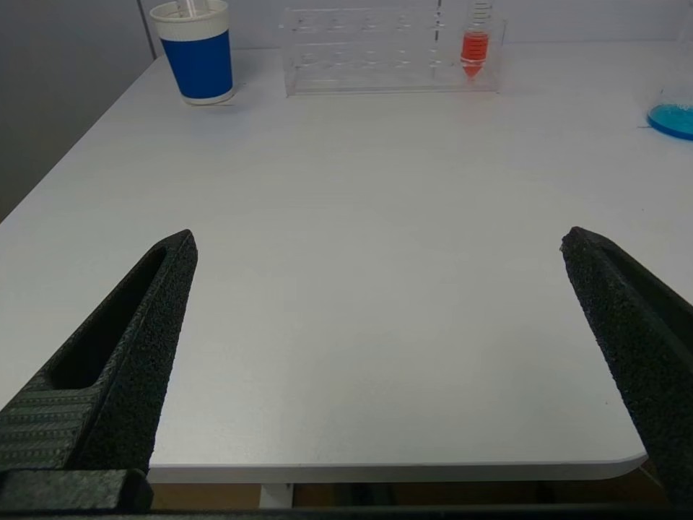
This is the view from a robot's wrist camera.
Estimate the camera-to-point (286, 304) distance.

~11.2 in

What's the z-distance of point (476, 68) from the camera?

~20.0 in

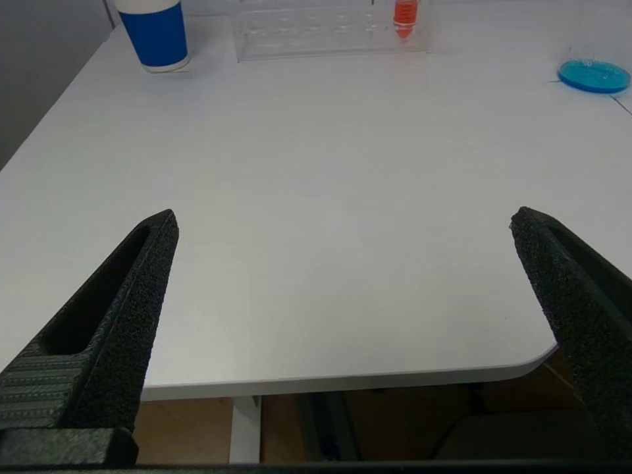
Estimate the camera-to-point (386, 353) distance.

~9.5 in

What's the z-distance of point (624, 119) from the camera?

~15.7 in

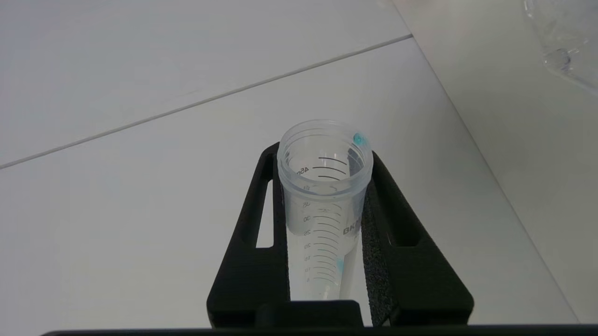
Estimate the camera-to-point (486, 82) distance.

~12.2 in

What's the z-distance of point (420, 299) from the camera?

~2.5 in

